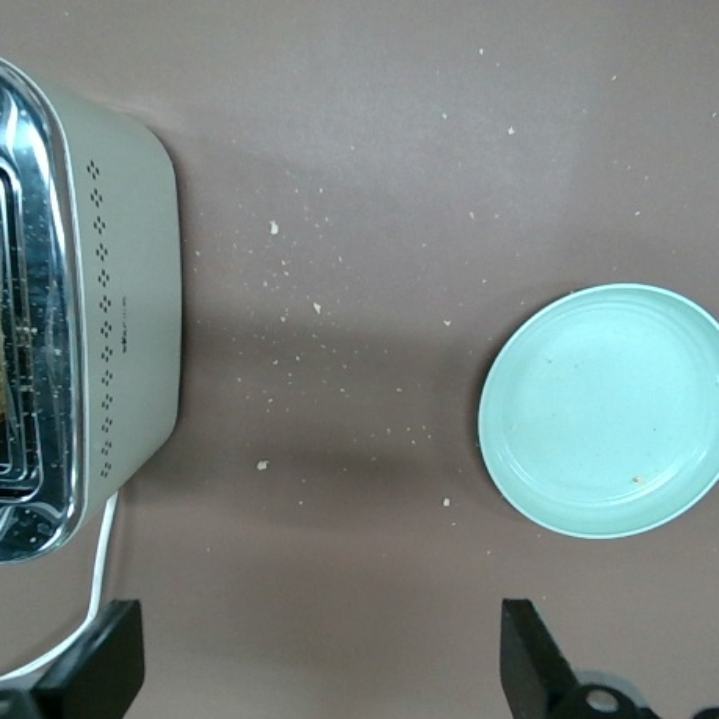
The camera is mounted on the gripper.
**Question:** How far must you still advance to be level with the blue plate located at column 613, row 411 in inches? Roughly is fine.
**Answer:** ~12 in.

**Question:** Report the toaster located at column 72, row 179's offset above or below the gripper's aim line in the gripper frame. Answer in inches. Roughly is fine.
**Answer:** Up 6 in.

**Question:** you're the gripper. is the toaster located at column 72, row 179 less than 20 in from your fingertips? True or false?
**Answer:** True.

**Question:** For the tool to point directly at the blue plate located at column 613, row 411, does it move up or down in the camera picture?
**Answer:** Up.

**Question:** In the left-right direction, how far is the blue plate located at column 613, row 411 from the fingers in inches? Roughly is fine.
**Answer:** Right 8 in.

